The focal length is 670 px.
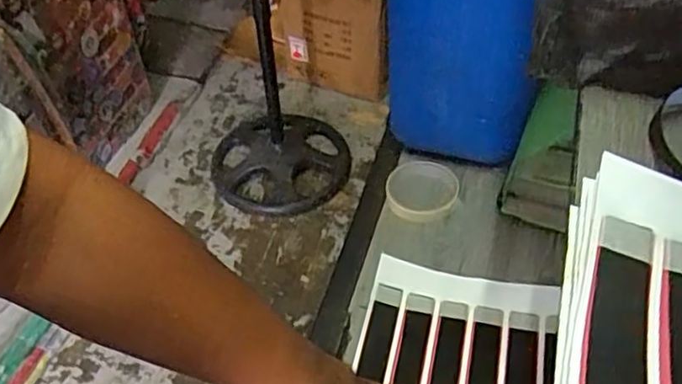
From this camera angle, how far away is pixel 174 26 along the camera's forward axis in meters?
2.452

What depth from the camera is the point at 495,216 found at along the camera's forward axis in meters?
0.781

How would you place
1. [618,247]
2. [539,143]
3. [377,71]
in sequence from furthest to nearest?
[377,71]
[539,143]
[618,247]

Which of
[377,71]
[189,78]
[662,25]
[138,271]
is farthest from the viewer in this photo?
[189,78]

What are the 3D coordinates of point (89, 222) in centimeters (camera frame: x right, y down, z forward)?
(-13.8, 1.7, 36.4)

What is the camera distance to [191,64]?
7.979ft

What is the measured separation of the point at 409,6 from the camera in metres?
0.813

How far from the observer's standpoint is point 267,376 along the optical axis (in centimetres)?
44.5

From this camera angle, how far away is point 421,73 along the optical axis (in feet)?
2.785

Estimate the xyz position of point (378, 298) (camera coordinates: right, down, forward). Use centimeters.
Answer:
(3.9, 11.3, 70.8)

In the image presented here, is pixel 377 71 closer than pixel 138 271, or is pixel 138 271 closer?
pixel 138 271

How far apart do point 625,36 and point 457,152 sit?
16.52 inches

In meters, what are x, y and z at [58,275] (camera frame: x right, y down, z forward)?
(-0.155, 0.046, 0.364)

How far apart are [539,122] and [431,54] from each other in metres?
0.165

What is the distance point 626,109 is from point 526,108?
13.53 inches

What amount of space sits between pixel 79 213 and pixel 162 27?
2.225 metres

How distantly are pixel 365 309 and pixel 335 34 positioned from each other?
1543mm

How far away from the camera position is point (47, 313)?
14.91 inches

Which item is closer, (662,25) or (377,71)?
(662,25)

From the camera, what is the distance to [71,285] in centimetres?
36.7

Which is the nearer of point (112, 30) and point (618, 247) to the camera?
point (618, 247)

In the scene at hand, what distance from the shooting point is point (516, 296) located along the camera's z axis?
2.293 feet

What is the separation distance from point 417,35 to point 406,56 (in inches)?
1.40
